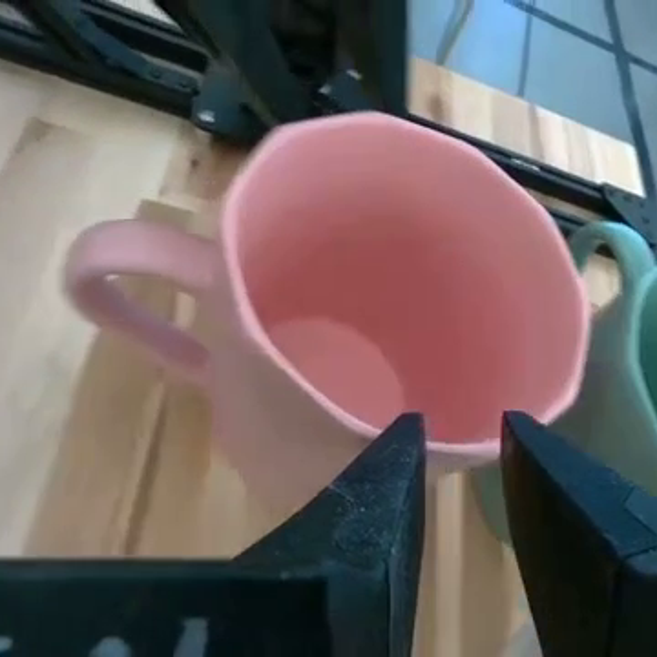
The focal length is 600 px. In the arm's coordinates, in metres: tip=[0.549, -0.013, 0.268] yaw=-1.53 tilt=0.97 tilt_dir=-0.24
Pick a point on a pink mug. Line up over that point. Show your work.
Pink mug: at (378, 274)
Spot straight below the gripper: (246, 607)
Error right in the picture: about -0.004 m
Error up in the picture: about 0.070 m
Picture right, in the arm's axes = (cos(yaw), sin(yaw)) = (cos(-1.53), sin(-1.53)) = (0.041, -0.999)
Picture up, in the arm's axes = (-sin(yaw), cos(yaw)) = (0.999, 0.041)
Move = error right * picture right + error up * picture up = -0.004 * (0.041, -0.999) + 0.070 * (0.999, 0.041) = (0.070, 0.007) m
Goal = tip + move = (0.549, -0.013) + (0.070, 0.007) = (0.619, -0.006) m
Distance to move = sqrt(0.070^2 + 0.007^2) = 0.070 m
Lined up already (within 0.02 m)? 0.070 >= 0.02, so no
